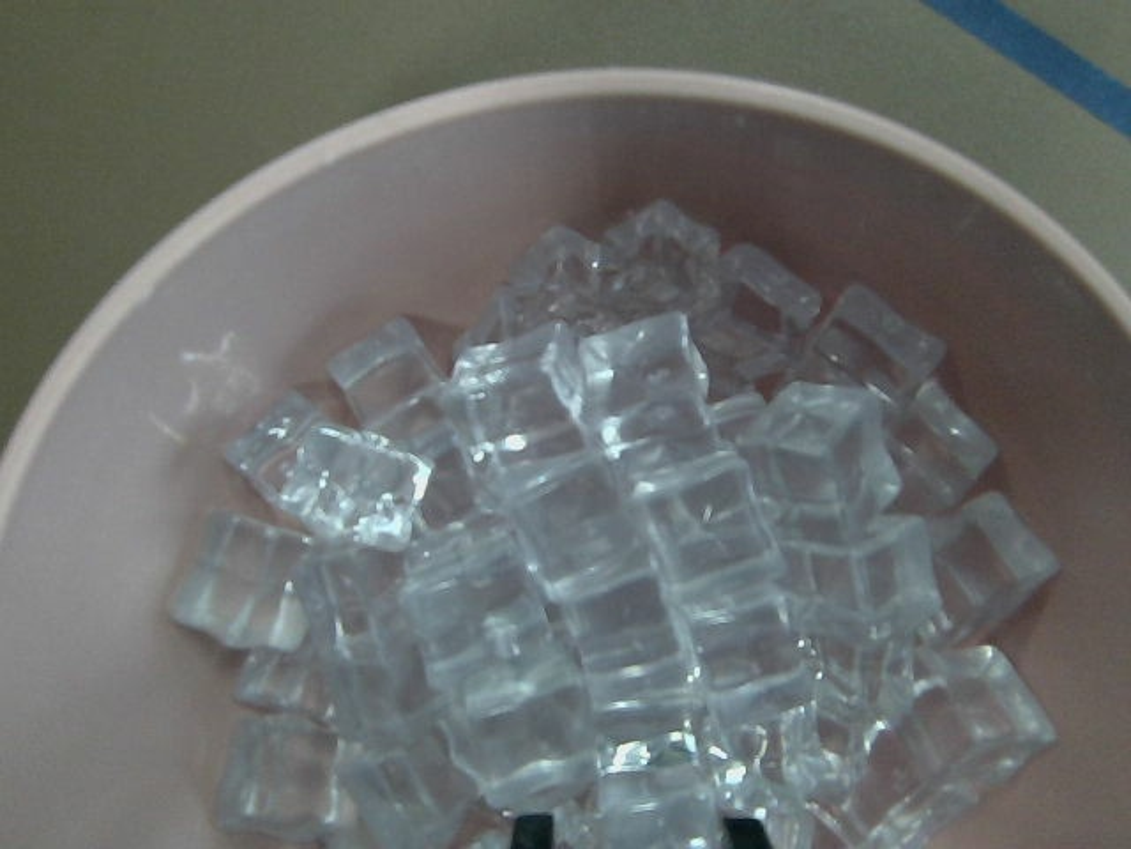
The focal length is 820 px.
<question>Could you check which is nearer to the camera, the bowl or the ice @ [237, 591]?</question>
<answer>the bowl</answer>
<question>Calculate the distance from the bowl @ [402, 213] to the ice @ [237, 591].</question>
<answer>8.6 cm</answer>
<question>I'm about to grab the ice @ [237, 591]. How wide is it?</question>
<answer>2.2 cm</answer>
